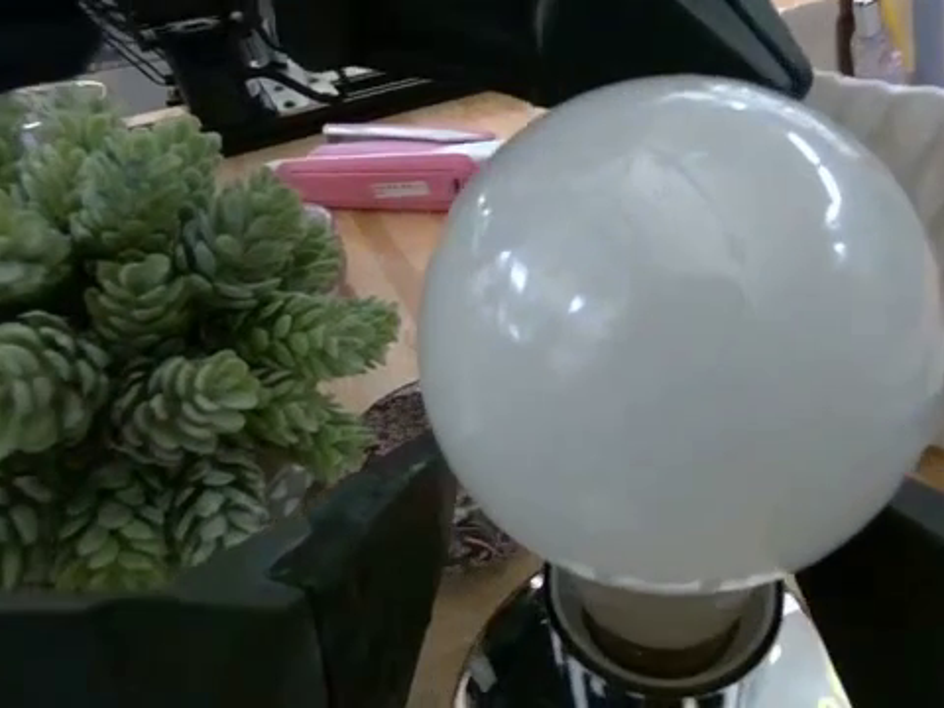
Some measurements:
Please say distance from gripper finger tip until the white lightbulb. [centimetres]
About 5.8 centimetres
Give the horizontal offset in the image from the fingertips to the potted succulent at (146, 323). [centimetres]
Left: 9.2 centimetres
wrist cam says up or down from the gripper axis for the potted succulent at (146, 323)?
Up
